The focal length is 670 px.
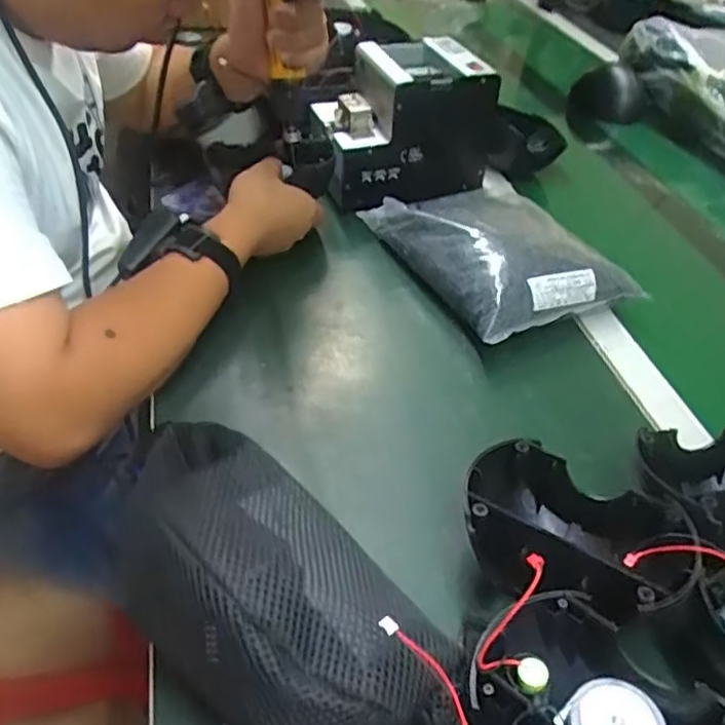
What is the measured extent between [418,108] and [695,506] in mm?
493

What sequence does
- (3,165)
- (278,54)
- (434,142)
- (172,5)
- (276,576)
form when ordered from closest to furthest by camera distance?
1. (276,576)
2. (3,165)
3. (172,5)
4. (278,54)
5. (434,142)

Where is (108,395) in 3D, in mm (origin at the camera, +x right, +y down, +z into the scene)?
(-186, 24, 489)

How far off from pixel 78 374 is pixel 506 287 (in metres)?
0.35

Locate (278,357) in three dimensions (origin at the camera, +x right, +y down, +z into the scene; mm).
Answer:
(-71, -4, 571)

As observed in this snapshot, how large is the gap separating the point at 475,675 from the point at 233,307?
0.38 m

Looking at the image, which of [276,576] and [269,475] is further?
[269,475]

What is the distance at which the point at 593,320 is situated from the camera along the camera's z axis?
629 millimetres

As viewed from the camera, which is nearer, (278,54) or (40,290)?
(40,290)

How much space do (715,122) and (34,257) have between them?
37.77 inches

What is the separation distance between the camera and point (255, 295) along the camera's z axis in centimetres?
61.1

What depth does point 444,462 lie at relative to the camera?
51.2cm

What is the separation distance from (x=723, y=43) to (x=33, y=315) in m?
1.13

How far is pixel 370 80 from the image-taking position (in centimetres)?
75.9

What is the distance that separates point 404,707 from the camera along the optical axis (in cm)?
29.6

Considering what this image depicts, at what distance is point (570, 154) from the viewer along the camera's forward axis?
1198mm

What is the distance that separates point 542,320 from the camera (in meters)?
0.61

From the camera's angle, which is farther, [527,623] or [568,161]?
[568,161]

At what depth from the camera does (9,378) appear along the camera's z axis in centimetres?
45.3

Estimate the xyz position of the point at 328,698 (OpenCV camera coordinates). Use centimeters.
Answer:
(-1.5, 14.4, 28.7)

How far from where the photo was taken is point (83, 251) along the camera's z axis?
63.1cm

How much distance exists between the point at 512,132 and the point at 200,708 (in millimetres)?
700

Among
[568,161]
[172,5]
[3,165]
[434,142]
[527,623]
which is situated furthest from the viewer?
[568,161]
